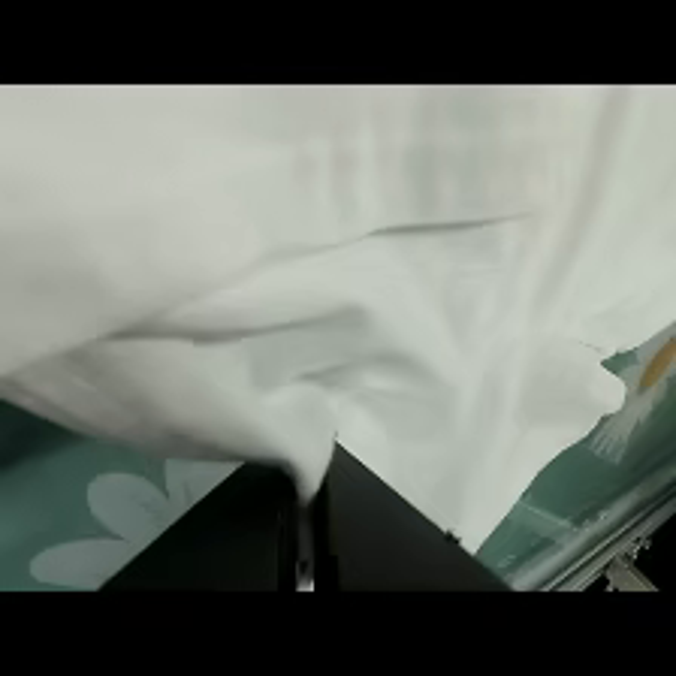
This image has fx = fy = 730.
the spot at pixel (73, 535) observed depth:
15.5 centimetres
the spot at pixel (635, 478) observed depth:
53.6 centimetres
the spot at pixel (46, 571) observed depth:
15.4 centimetres
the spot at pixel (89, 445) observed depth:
14.5 centimetres
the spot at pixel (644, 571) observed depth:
59.8 centimetres
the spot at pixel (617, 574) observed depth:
57.5 centimetres
